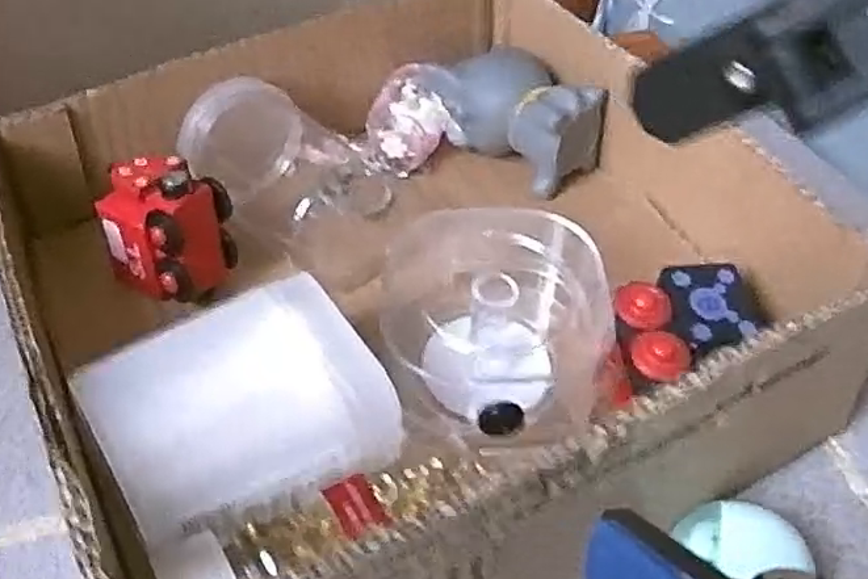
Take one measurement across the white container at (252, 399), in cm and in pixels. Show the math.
Actual span: about 8.3 cm
Opposite edges: (120, 492), (384, 367)
Span in pixels = sqrt((384 - 120)^2 + (492 - 367)^2) = 292 px
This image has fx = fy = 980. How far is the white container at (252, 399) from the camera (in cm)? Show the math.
Distance from the camera = focal length * actual span / span in pixels = 980 * 8.3 / 292 = 27.9 cm
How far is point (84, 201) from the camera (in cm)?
41.8
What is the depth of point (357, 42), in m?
0.429
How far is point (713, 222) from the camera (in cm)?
34.6
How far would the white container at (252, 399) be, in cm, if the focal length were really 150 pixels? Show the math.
Distance from the camera = focal length * actual span / span in pixels = 150 * 8.3 / 292 = 4.3 cm
